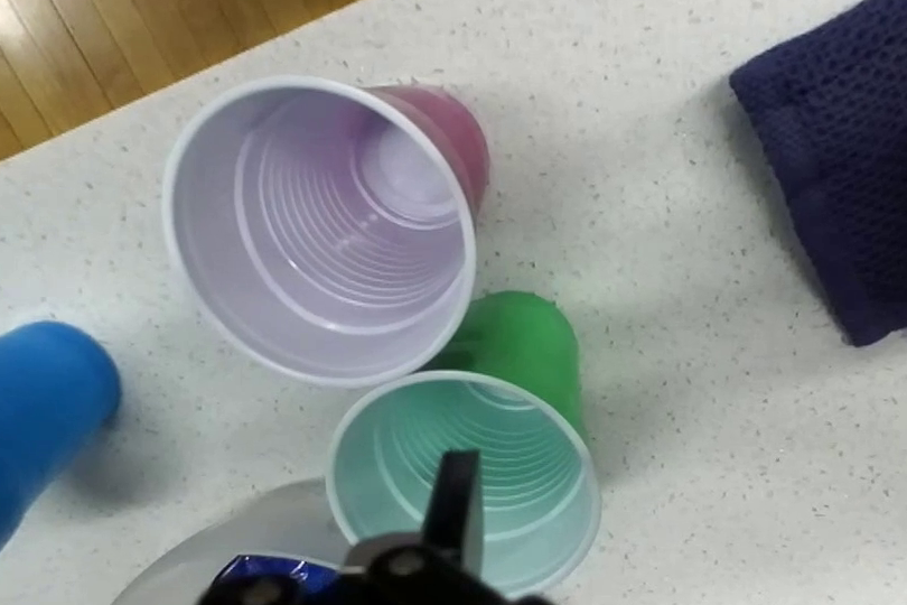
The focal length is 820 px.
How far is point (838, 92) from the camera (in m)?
0.301
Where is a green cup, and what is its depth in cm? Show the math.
Pixel: (508, 374)
Edges: (329, 470), (584, 432)
Size in pixels = sqrt((584 - 329)^2 + (470 - 432)^2) = 258 px
Physical size ≈ 8.5 cm
Distance from the camera = focal length * physical size / size in pixels = 820 * 8.5 / 258 = 27.0 cm
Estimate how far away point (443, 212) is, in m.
0.352
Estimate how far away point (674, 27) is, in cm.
31.3
